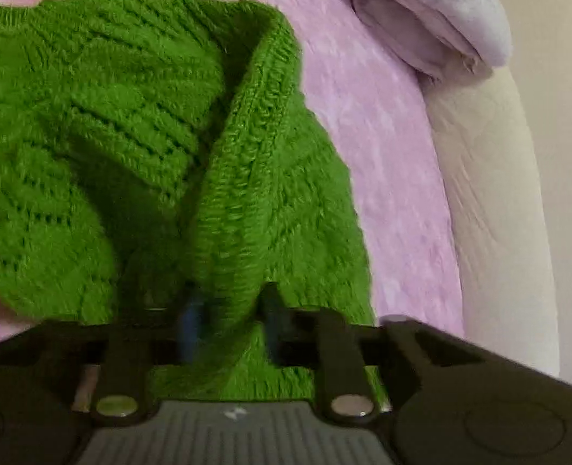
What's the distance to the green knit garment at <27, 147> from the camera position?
13.9cm
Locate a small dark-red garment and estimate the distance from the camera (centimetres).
not found
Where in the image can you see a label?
label not visible
